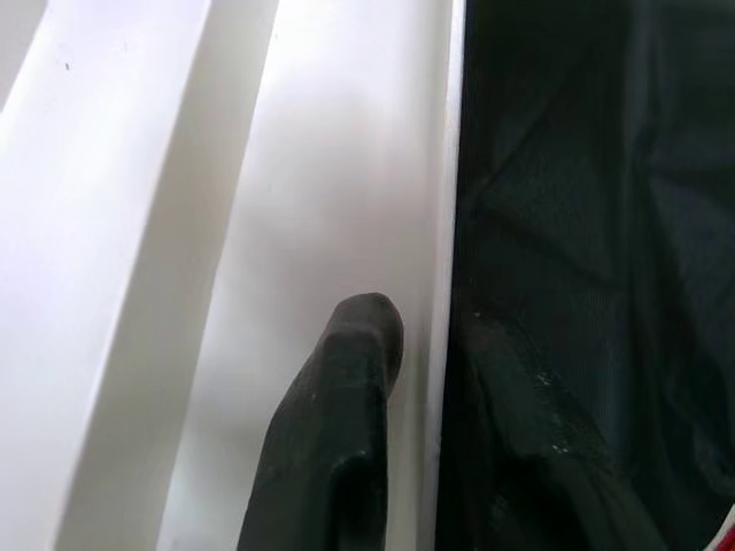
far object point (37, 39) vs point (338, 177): point (37, 39)
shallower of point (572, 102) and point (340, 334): point (340, 334)
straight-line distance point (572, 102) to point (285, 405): 4.6 inches
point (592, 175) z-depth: 4.9 inches
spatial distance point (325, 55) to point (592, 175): 3.6 inches
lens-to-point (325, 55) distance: 6.1 inches
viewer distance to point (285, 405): 2.7 inches
